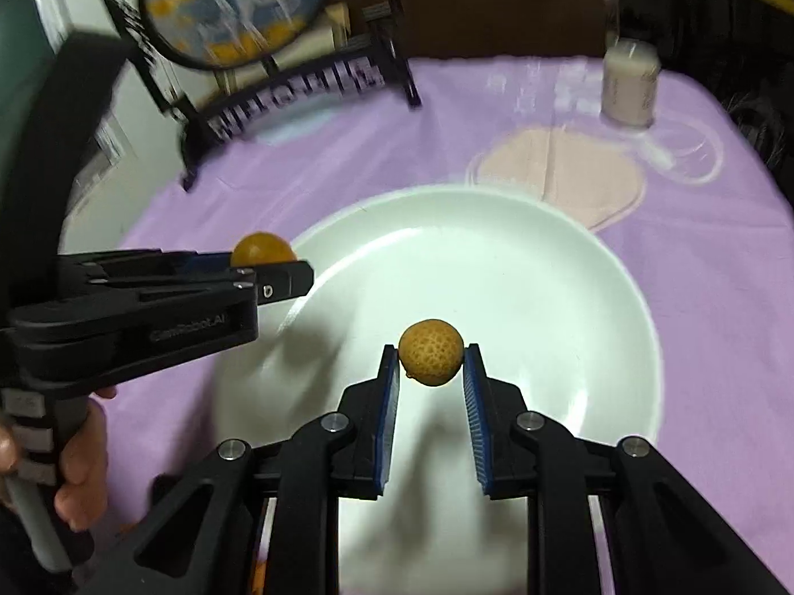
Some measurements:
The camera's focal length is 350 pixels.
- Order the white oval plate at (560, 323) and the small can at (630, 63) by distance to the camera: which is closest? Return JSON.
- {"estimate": "white oval plate"}
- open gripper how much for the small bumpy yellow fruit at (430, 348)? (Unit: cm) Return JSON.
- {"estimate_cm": 2.2}
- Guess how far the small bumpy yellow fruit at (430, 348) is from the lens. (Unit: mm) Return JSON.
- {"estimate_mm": 112}
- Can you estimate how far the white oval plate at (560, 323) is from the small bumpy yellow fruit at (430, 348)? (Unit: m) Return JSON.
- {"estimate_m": 0.115}
